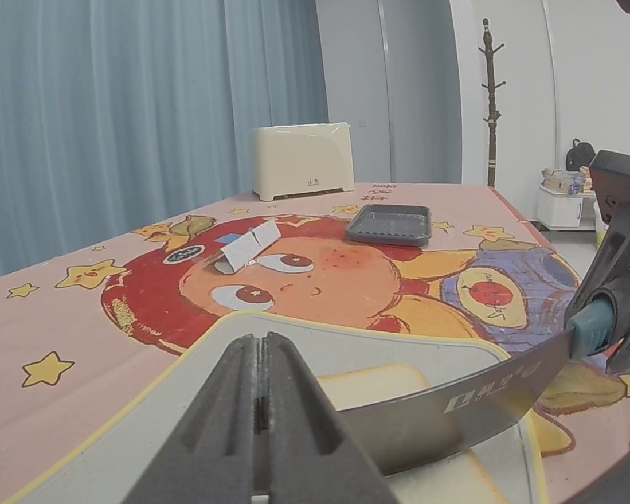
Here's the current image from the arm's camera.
Operator: The spot at x=51, y=162 is how far from the spot at x=174, y=57 (m)?
Robot: around 0.697 metres
Operator: Checking: how far is the spot at x=51, y=162 from my camera right now (m)?
Robot: around 0.616 metres
Operator: Estimate the camera's range to the spot at x=470, y=54. Measure in m.
Robot: around 1.301 metres
Operator: At what distance from the camera does the spot at x=174, y=57 appear (m)?
Robot: around 0.966 metres
